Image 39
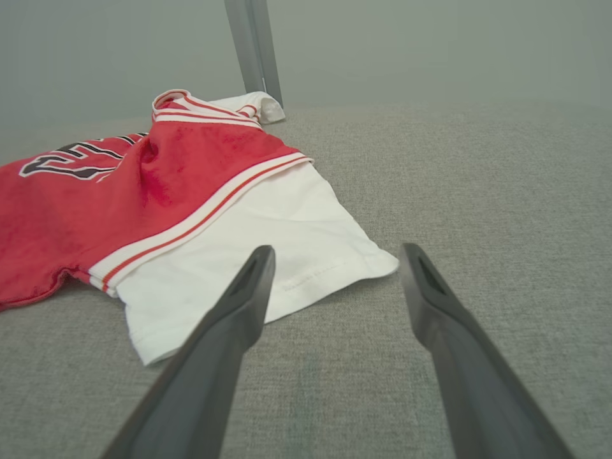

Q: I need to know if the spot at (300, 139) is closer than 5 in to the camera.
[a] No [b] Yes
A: a
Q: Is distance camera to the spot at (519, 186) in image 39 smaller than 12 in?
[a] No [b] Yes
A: b
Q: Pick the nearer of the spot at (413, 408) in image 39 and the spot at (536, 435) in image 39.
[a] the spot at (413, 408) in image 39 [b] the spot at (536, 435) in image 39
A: b
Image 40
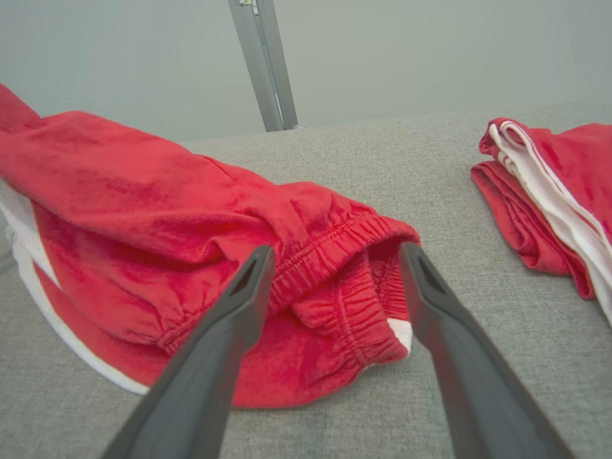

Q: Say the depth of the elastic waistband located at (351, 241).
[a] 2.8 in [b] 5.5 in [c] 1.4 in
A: b
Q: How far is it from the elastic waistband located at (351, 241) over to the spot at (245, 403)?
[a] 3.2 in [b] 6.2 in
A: a
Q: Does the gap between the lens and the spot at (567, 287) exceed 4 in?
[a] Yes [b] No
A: a
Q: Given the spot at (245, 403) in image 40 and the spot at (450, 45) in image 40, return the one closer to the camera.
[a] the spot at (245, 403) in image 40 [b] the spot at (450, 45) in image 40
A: a
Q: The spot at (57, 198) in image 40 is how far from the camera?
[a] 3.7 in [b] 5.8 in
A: b
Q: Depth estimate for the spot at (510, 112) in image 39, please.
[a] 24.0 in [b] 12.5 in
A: b
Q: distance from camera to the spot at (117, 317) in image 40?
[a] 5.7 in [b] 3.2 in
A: a
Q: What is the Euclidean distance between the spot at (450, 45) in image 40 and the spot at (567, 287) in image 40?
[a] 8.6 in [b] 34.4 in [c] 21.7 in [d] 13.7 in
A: c
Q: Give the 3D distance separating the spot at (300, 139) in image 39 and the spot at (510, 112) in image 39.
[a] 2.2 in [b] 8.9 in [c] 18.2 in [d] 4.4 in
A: b
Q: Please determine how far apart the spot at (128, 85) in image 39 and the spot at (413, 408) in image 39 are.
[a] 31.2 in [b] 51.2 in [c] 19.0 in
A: a
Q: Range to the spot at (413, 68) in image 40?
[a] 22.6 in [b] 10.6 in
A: a
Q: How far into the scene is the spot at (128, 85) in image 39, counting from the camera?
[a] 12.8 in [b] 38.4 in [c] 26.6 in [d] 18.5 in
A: c
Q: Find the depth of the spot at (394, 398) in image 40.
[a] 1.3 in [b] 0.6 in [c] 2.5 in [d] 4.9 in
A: d
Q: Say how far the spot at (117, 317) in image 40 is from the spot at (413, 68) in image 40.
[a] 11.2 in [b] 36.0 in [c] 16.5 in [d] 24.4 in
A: d
